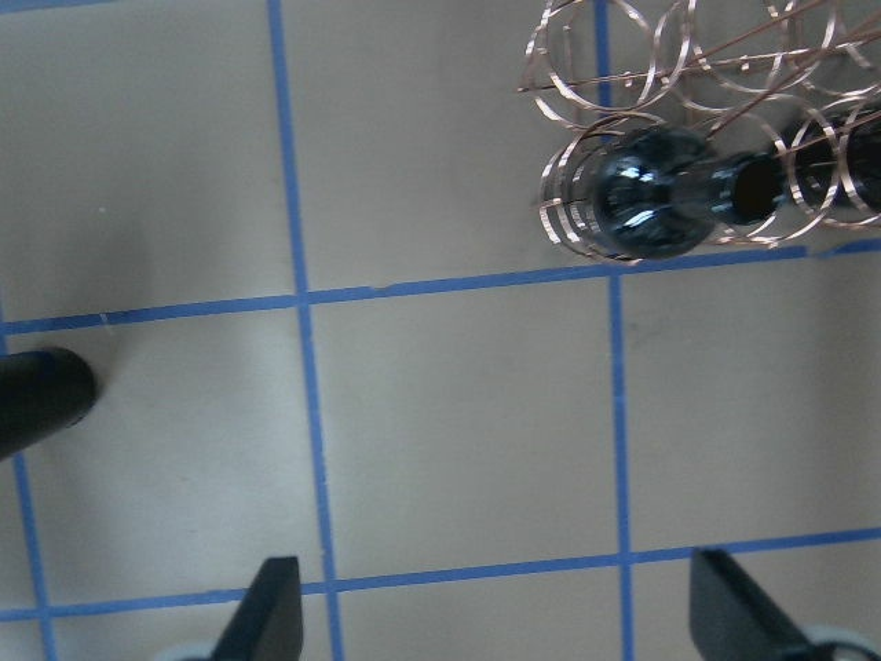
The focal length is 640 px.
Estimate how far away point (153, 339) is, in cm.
49.8
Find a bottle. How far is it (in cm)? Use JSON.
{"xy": [662, 192], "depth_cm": 30.4}
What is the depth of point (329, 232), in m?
0.490
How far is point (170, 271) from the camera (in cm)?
49.1
